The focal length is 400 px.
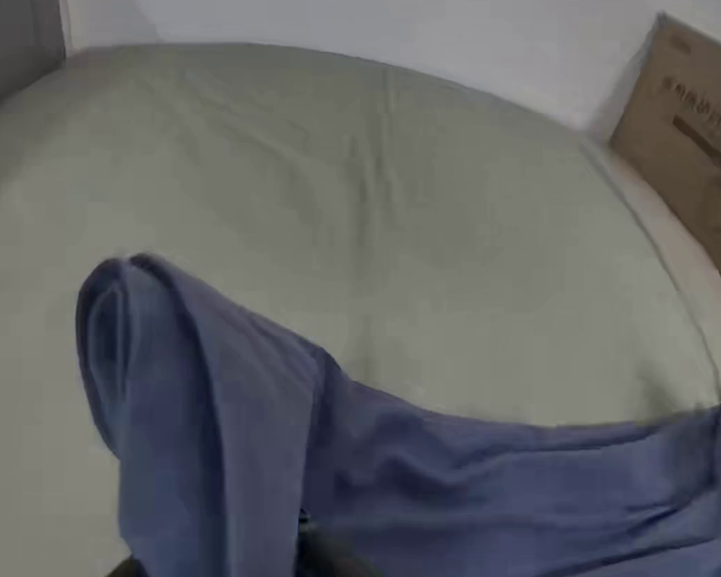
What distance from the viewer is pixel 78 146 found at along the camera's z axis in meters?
0.36

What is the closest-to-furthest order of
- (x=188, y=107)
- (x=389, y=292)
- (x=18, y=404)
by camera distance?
(x=18, y=404)
(x=389, y=292)
(x=188, y=107)

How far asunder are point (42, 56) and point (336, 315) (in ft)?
2.42

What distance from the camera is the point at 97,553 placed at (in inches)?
4.84

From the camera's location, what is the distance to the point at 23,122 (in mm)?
397

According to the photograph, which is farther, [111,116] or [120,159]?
[111,116]

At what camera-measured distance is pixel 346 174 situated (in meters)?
0.40

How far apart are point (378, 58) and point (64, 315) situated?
0.90 metres

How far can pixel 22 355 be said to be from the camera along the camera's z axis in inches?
6.92

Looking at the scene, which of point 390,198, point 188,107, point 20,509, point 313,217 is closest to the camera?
point 20,509

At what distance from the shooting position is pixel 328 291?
273 millimetres

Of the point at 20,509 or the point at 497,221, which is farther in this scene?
the point at 497,221

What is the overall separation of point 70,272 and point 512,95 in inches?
41.70

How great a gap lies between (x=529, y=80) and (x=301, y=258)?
3.134 feet

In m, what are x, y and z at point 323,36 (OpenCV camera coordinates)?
(-0.046, -0.584, 0.813)

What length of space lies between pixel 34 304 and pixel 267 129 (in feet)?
1.09

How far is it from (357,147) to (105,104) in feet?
1.21

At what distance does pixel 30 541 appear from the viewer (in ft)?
0.37

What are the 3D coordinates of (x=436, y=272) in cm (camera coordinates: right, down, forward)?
(6.1, -1.4, 31.8)

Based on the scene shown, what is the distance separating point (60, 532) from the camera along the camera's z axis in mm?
122

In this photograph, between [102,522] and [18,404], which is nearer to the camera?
[102,522]

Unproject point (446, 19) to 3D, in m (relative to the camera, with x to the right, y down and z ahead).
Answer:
(0.242, -0.624, 0.804)

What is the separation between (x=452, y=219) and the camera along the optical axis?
0.38m
